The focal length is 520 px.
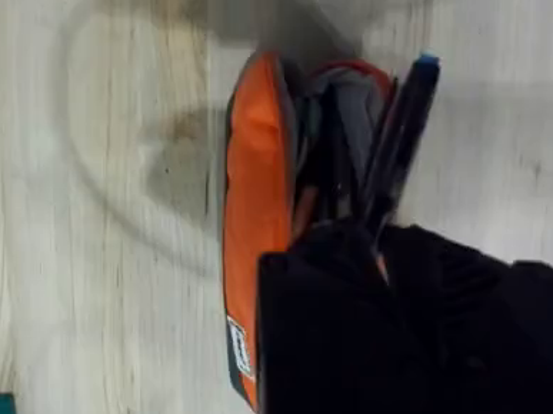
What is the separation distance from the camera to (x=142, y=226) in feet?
1.13

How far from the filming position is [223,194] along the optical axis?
340mm

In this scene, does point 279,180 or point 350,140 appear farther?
point 350,140

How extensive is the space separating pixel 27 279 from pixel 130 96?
146 millimetres

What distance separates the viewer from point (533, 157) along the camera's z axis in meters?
0.34

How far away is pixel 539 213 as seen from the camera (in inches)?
13.62

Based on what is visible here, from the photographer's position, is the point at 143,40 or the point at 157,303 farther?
the point at 157,303

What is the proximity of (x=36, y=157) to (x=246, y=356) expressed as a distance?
0.611ft

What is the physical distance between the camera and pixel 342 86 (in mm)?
287

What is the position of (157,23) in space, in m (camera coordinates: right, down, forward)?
(-0.074, -0.114, 0.317)

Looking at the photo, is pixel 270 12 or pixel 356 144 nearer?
pixel 356 144

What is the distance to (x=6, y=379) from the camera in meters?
0.37

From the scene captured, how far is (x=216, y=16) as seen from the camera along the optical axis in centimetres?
31.6

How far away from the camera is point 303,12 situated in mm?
317

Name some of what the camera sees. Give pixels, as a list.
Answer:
- pen (400, 132)

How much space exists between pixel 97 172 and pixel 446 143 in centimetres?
22.5

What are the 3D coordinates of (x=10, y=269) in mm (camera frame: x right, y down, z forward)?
(-183, 43, 350)

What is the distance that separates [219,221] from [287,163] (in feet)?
0.36
